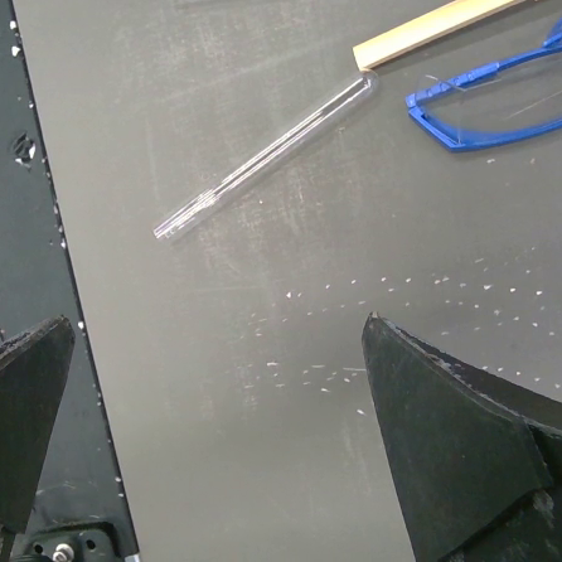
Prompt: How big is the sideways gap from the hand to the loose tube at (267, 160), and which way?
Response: 2.6 cm right

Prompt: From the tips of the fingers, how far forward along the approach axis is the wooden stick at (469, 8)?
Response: roughly 16.9 cm

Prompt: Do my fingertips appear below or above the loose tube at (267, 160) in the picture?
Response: below

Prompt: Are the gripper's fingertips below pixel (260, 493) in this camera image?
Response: no

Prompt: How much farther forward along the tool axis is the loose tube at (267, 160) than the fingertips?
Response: roughly 14.5 cm

